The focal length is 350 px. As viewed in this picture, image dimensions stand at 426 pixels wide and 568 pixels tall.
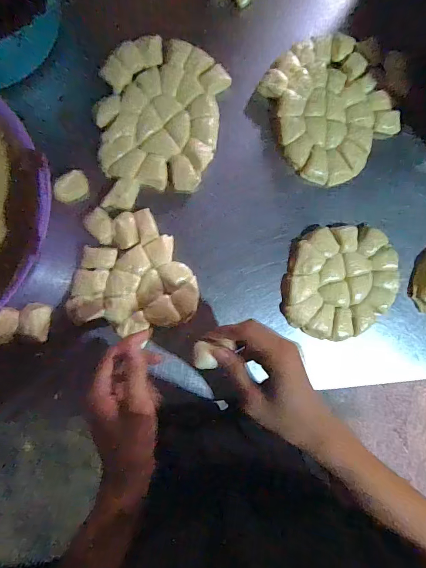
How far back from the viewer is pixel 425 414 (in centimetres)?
150.6

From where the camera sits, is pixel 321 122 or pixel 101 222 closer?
pixel 101 222

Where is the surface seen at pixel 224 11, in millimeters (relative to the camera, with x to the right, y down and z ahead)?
(18, -408, 525)

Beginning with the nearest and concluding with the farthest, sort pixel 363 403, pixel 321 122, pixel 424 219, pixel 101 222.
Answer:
pixel 101 222 < pixel 321 122 < pixel 424 219 < pixel 363 403

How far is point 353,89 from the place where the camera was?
509 mm

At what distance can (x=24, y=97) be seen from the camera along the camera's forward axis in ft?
1.425

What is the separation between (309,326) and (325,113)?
301 mm

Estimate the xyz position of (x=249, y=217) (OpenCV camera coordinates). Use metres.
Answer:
(0.052, -0.095, 0.499)

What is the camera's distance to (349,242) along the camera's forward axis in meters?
0.497

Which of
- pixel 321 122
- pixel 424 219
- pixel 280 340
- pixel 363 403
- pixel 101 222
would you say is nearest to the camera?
pixel 280 340

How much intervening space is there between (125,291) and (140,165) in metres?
0.165

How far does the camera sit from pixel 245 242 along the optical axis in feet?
1.632

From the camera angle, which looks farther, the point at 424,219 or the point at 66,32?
the point at 424,219

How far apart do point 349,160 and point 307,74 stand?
135mm

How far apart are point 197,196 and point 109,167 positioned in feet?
0.388

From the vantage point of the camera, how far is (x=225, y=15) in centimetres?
52.7

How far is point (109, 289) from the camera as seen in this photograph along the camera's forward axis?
17.22 inches

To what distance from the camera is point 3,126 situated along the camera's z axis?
0.358 m

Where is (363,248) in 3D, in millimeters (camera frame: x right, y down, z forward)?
(215, -51, 498)

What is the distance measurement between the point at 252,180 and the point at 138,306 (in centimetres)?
23.9

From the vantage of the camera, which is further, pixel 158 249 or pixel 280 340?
pixel 158 249

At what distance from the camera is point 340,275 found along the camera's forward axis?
0.492 metres

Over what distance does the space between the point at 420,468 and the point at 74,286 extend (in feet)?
5.516
